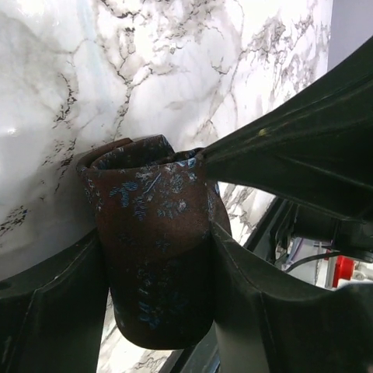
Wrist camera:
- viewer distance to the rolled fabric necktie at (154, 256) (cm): 11.3
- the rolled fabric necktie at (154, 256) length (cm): 9.3
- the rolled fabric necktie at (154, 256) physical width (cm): 4.3
